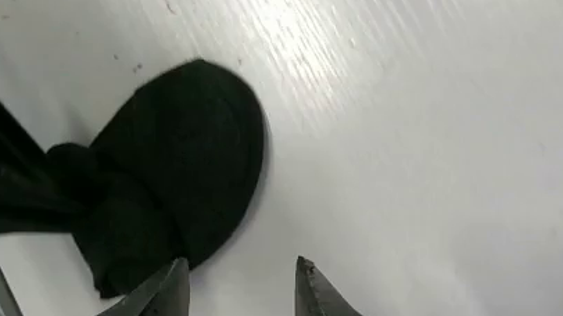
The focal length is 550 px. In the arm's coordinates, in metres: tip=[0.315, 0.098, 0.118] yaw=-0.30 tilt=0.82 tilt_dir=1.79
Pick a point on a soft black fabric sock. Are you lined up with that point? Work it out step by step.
Soft black fabric sock: at (162, 182)
Where the gripper would land if lowered straight down: (366, 208)
Gap right in the picture ≈ -0.106 m
Gap up in the picture ≈ 0.006 m
Picture right, in the arm's axes = (cos(yaw), sin(yaw)) = (cos(-0.30), sin(-0.30)) = (0.955, -0.296)
Picture up, in the arm's axes = (-sin(yaw), cos(yaw)) = (0.296, 0.955)
Move = gap right × picture right + gap up × picture up = -0.106 × (0.955, -0.296) + 0.006 × (0.296, 0.955) = (-0.099, 0.037) m
Goal = tip + move = (0.315, 0.098) + (-0.099, 0.037) = (0.216, 0.135) m
Distance to move = √((-0.099)² + 0.037²) = 0.106 m
Lined up (within 0.02 m)? 0.106 ≥ 0.02, so no
